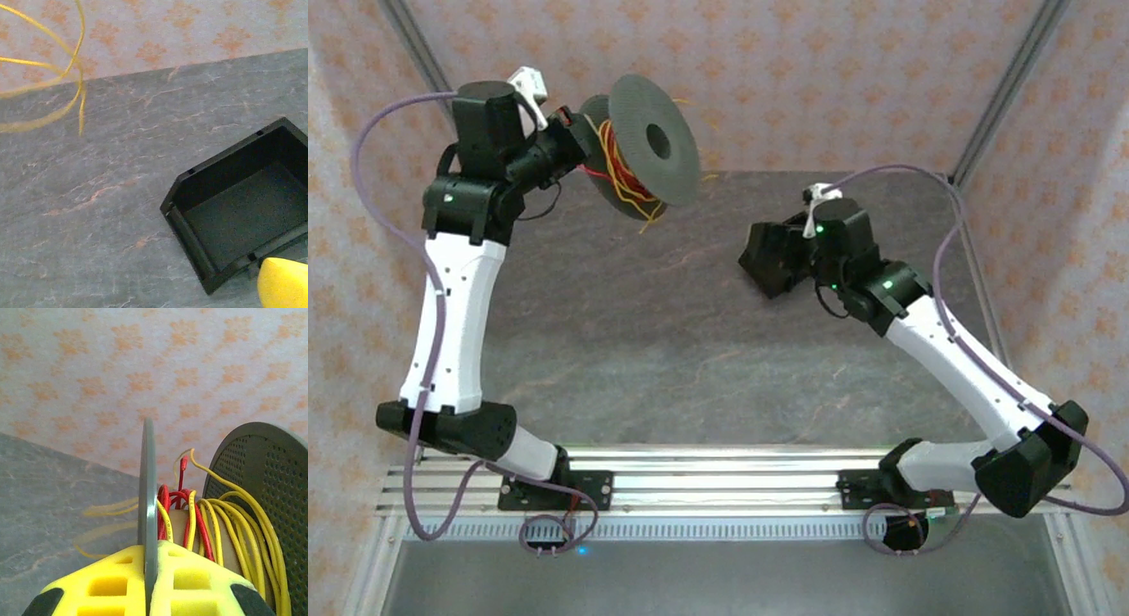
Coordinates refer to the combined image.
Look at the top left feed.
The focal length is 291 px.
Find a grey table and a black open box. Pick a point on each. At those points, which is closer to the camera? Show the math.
Grey table: at (58, 233), depth ≈ 46.6 cm
Black open box: at (257, 203), depth ≈ 36.9 cm
Comparison: 36.9 < 46.6
Closer: black open box
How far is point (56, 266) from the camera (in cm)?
43.7
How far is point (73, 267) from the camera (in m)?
0.426
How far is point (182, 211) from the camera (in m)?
0.395
